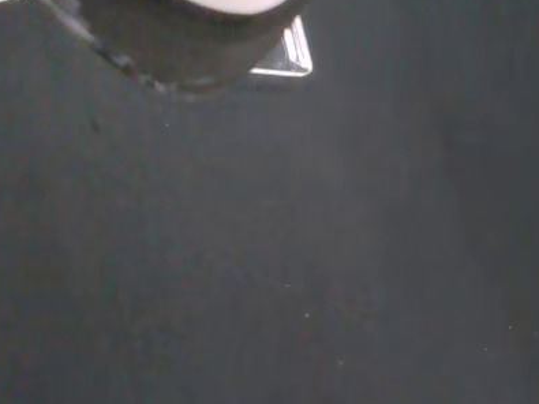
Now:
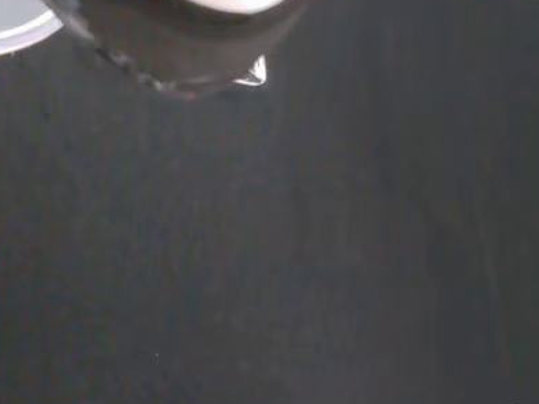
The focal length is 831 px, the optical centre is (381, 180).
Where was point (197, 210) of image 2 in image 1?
[262, 208]
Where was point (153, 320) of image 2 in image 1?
[235, 323]
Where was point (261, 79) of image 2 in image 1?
[307, 69]
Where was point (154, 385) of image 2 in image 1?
[247, 390]
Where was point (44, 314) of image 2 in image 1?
[123, 328]
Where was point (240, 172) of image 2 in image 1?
[301, 165]
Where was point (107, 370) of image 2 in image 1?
[196, 379]
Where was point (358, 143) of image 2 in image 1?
[417, 124]
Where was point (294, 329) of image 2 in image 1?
[383, 319]
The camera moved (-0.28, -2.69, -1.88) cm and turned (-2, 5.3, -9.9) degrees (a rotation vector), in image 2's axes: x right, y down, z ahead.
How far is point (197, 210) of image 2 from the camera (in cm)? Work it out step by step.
Same point in image 1: (262, 208)
Lens distortion: small
With the camera's turn undone = (262, 208) rotated by (2, -5.3, 9.9) degrees = (182, 151)
Parallax in y = 151 - 210 = -59 px
Pixels from centre = 151 - 180 = -29 px
Depth = (focal length * move down - pixels from centre * move ahead) / parallax = (831 * (-2.69) - (-29) * (-1.88)) / (-59) = (-2235.39 - 54.52) / (-59) = -2289.91 / (-59) = 38.8 cm
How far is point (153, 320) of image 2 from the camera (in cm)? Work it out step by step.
Same point in image 1: (235, 323)
Lens distortion: small
With the camera's turn undone = (235, 323) rotated by (2, -5.3, 9.9) degrees = (135, 262)
Parallax in y = 262 - 320 = -58 px
Pixels from centre = 262 - 180 = 82 px
Depth = (focal length * move down - pixels from centre * move ahead) / parallax = (831 * (-2.69) - 82 * (-1.88)) / (-58) = (-2235.39 - (-154.16)) / (-58) = -2081.23 / (-58) = 35.9 cm
